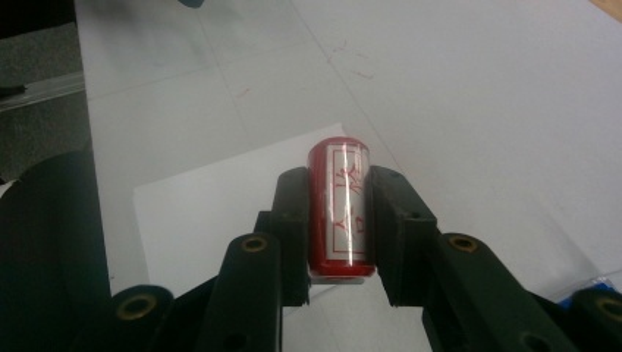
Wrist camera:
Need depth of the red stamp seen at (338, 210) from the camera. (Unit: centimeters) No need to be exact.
The camera is 9 cm from the red stamp seen at (338, 210).
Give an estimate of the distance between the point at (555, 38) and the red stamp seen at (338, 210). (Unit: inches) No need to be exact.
14 in or so.
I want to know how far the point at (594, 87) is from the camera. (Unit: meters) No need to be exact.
I'd estimate 0.28 m.
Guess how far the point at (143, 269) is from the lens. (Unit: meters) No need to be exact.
About 0.19 m.
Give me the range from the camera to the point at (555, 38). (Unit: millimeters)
It's roughly 308 mm from the lens.
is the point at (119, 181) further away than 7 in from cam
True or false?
true
